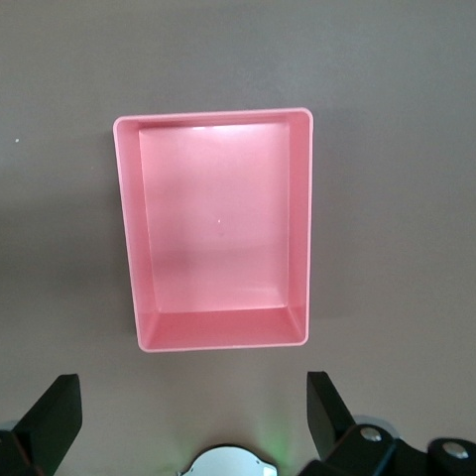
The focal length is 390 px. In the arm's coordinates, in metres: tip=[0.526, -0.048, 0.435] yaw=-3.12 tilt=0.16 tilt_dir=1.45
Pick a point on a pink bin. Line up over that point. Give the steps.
Pink bin: pixel (215, 183)
Spot straight below the gripper: (215, 201)
Error right in the picture ≈ 0.000 m
Error up in the picture ≈ 0.028 m
Picture right, in the arm's axes = (cos(yaw), sin(yaw)) = (cos(-3.12), sin(-3.12)) = (-1.000, -0.022)
Picture up, in the arm's axes = (-sin(yaw), cos(yaw)) = (0.022, -1.000)
Move = error right × picture right + error up × picture up = 0.000 × (-1.000, -0.022) + 0.028 × (0.022, -1.000) = (0.001, -0.028) m
New position = tip + move = (0.526, -0.048) + (0.001, -0.028) = (0.527, -0.076) m
Length of the move = √(0.001² + (-0.028)²) = 0.028 m
Lined up before the move (within 0.02 m)? 0.028 ≥ 0.02, so no
